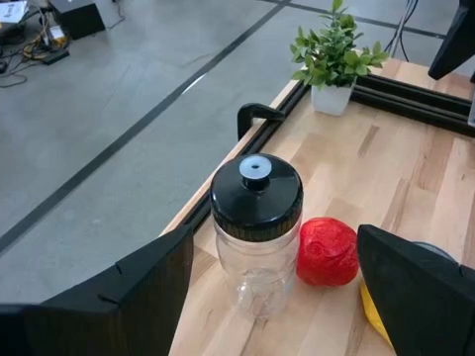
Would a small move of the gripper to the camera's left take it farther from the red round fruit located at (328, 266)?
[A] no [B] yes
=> B
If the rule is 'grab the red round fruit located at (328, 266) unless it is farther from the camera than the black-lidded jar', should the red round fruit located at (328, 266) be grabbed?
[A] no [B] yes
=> A
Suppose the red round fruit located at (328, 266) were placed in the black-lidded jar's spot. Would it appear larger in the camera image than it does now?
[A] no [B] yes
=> B
